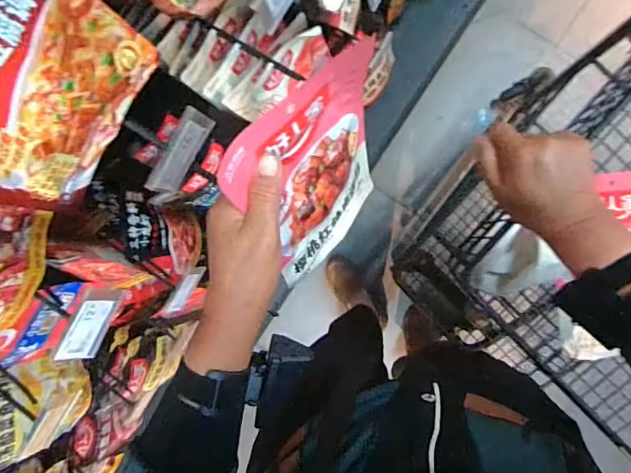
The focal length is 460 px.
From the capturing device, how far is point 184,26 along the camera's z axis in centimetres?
70.6

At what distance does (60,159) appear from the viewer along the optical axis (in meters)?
0.360

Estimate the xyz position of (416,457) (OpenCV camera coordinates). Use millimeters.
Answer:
(78, 172, 359)

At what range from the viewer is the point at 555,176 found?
0.420 metres

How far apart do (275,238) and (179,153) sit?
0.134 metres

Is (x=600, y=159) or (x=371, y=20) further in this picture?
(x=371, y=20)

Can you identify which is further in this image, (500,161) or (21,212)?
(500,161)

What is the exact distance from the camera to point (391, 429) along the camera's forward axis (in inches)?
15.12

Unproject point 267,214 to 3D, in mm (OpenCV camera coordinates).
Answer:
(-35, -16, 340)

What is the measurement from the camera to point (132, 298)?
0.733 m

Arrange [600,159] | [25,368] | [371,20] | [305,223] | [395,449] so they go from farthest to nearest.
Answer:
1. [371,20]
2. [25,368]
3. [600,159]
4. [305,223]
5. [395,449]

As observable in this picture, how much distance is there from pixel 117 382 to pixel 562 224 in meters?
0.880

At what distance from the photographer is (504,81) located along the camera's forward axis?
4.187ft

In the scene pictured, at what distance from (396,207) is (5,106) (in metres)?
1.123

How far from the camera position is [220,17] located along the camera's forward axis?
68.9 centimetres

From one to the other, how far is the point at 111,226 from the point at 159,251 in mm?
90

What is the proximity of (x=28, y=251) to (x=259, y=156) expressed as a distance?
23.7 cm

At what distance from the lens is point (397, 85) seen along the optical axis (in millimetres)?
1177

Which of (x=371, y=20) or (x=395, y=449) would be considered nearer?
(x=395, y=449)

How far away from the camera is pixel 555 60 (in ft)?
4.065

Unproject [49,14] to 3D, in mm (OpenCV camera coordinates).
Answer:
(-166, -139, 288)

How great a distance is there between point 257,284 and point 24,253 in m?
0.228

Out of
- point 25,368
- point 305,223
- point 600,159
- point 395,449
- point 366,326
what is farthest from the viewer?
point 366,326
